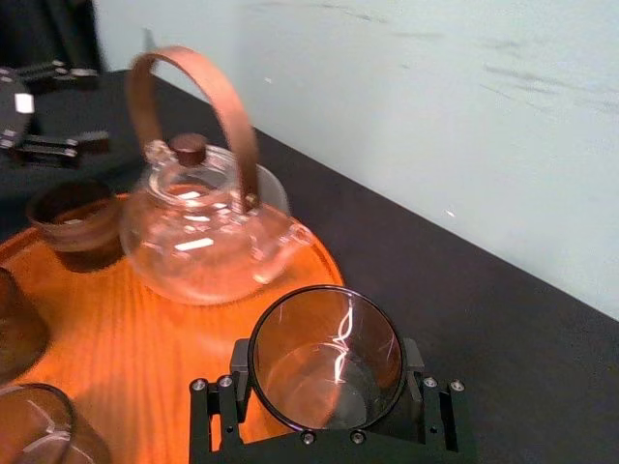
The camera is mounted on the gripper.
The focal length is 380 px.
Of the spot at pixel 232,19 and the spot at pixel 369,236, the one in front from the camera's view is the spot at pixel 369,236.
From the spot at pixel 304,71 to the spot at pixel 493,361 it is 36.5 cm.
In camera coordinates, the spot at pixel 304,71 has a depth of 45.0 cm.
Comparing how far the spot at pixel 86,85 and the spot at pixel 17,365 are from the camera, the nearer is the spot at pixel 17,365.
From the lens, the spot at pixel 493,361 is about 28.9 cm away.
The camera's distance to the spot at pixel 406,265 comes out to 36.4 cm.
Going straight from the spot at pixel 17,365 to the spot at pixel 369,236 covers 31.1 cm.
